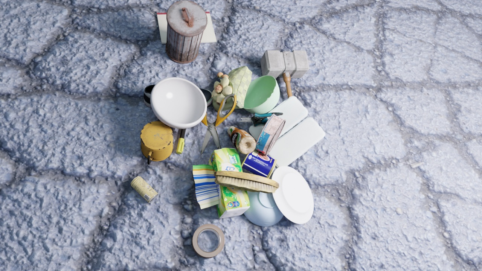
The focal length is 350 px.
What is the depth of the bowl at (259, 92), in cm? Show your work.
Edge pixels: (262, 75), (261, 113)
Real size: about 13.1 cm
Size in pixels = sqrt((262 - 261)^2 + (113 - 75)^2) = 38 px
Distance from the camera = focal length * real size / size in pixels = 350 * 13.1 / 38 = 120.7 cm
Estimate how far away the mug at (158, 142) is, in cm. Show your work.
Edge pixels: (156, 121), (156, 161)
Real size: about 12.3 cm
Size in pixels = 161 - 121 = 40 px
Distance from the camera = focal length * real size / size in pixels = 350 * 12.3 / 40 = 107.6 cm
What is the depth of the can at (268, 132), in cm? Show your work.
Edge pixels: (279, 116), (260, 152)
Real size: about 12.8 cm
Size in pixels = sqrt((279 - 260)^2 + (152 - 116)^2) = 41 px
Distance from the camera = focal length * real size / size in pixels = 350 * 12.8 / 41 = 109.3 cm
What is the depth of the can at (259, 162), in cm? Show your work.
Edge pixels: (245, 158), (273, 170)
Real size: about 9.8 cm
Size in pixels = sqrt((273 - 245)^2 + (170 - 158)^2) = 30 px
Distance from the camera = focal length * real size / size in pixels = 350 * 9.8 / 30 = 114.3 cm
